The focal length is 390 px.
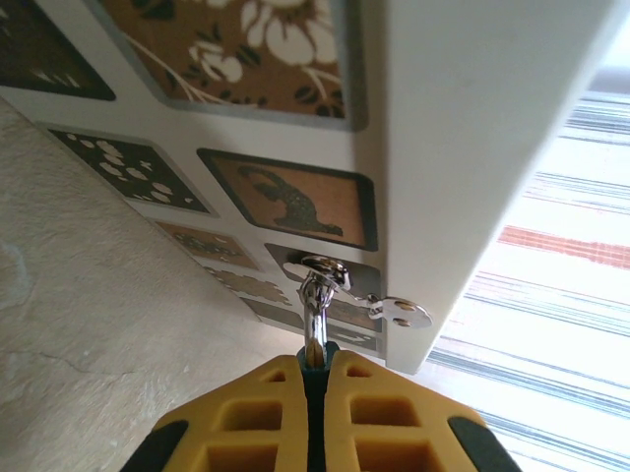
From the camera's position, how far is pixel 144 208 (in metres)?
0.099

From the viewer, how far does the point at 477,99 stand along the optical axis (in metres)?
0.038

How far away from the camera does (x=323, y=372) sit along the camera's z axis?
0.268 feet

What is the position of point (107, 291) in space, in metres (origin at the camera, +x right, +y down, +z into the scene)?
(-0.053, 0.015, 0.099)

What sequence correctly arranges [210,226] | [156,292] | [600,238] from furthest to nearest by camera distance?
[600,238] > [156,292] > [210,226]

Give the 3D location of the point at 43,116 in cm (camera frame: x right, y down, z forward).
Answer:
(-4.8, -2.1, 6.9)

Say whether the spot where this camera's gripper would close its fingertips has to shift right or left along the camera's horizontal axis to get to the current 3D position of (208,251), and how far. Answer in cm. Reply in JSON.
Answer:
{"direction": "left", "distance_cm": 3.2}

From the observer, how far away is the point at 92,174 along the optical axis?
0.284 feet

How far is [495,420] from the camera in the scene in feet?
1.929

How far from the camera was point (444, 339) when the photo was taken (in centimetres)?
63.2

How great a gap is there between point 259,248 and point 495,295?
62.9 cm

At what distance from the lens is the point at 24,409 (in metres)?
0.083

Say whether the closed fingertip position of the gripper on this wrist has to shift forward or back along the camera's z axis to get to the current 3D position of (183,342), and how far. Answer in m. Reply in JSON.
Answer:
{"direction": "forward", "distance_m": 0.045}

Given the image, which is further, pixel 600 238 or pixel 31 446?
pixel 600 238

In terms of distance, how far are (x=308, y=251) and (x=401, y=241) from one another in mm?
26

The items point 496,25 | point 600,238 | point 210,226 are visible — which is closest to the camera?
point 496,25

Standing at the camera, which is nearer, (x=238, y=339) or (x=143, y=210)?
(x=143, y=210)

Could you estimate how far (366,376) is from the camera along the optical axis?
0.259 feet

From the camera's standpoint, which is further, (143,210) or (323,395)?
(143,210)

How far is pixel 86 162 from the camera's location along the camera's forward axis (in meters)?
0.082

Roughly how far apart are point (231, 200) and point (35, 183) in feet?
0.127

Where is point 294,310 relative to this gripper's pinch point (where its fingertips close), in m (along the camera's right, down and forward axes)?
(-0.007, -0.005, 0.055)

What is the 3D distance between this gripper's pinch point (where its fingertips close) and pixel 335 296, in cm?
2.2

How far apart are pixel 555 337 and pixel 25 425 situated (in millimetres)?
692

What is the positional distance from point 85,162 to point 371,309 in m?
0.079

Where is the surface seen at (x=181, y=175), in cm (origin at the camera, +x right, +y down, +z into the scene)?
(-2.5, -1.1, 7.4)

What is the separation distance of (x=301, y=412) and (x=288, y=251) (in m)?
0.037
